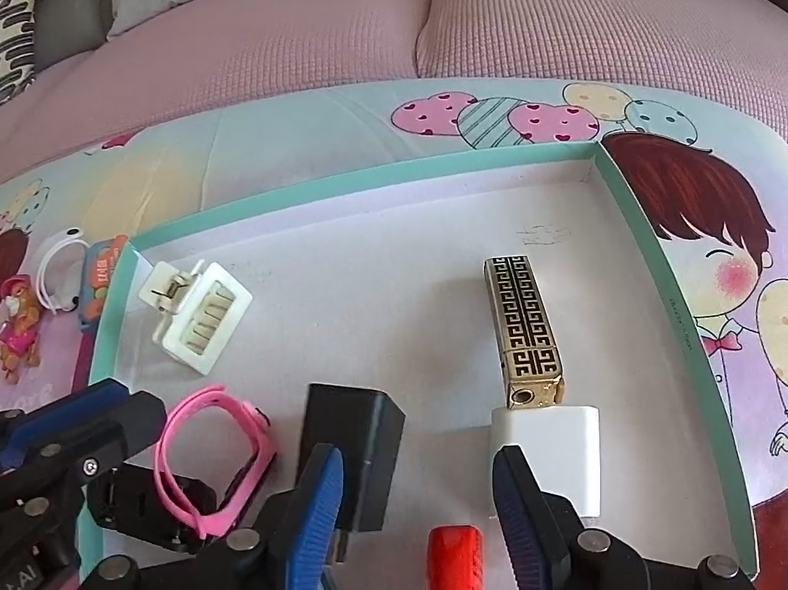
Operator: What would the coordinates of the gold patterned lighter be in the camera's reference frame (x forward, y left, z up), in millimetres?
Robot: (153, -42, -9)
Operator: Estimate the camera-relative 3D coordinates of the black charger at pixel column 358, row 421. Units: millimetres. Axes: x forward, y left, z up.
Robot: (153, 19, -29)
